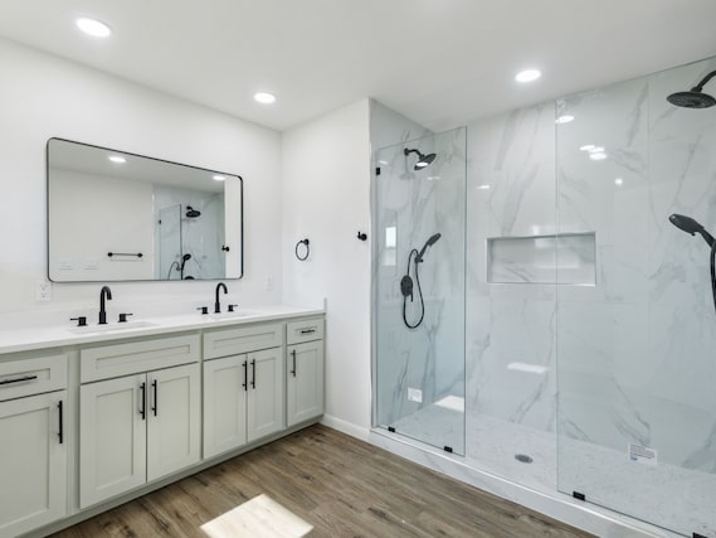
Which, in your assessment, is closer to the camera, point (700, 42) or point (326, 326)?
point (700, 42)

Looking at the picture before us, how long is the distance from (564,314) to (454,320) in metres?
0.79

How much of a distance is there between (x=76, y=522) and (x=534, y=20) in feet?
11.7

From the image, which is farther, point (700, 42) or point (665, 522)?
point (700, 42)

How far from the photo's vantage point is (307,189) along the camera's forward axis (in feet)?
10.9

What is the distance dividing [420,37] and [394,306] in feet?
6.06

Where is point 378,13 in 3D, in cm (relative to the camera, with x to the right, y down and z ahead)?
(10, -133, 195)

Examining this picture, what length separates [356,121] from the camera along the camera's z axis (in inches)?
117

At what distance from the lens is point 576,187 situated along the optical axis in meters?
2.44

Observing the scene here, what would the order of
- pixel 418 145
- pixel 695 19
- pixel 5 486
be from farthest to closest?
pixel 418 145, pixel 695 19, pixel 5 486

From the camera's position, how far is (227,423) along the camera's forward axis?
249 centimetres

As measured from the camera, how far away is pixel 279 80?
261 cm

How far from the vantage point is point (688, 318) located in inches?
88.8

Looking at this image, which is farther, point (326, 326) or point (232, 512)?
point (326, 326)

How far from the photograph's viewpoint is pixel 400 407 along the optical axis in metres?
2.93

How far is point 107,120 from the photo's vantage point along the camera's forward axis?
248cm

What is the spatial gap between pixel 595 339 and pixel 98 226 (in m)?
3.30

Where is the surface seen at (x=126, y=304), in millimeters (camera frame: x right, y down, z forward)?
(-1601, 243, 2553)

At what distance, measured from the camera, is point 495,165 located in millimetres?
3330

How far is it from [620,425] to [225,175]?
3.28 meters

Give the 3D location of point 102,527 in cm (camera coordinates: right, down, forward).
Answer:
(-131, 132, 189)

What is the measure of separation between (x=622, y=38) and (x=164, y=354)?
324cm

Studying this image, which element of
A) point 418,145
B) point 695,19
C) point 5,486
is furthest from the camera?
point 418,145
